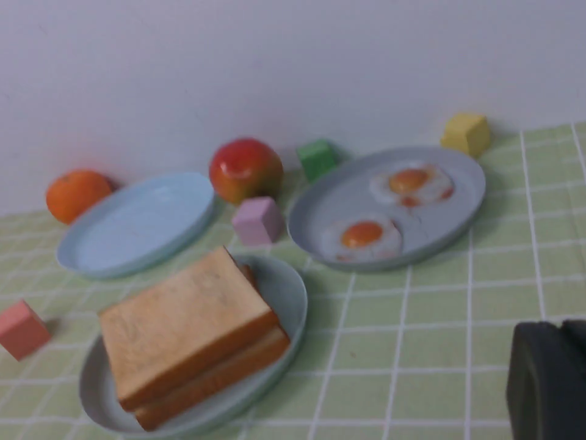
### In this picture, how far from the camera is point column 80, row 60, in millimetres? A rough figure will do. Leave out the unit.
659

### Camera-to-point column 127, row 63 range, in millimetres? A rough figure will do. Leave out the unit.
644

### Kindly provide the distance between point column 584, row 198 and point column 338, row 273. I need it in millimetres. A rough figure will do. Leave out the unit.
212

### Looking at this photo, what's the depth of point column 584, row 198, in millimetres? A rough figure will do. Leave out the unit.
441

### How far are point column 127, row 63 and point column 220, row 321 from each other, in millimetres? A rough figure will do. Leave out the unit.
371

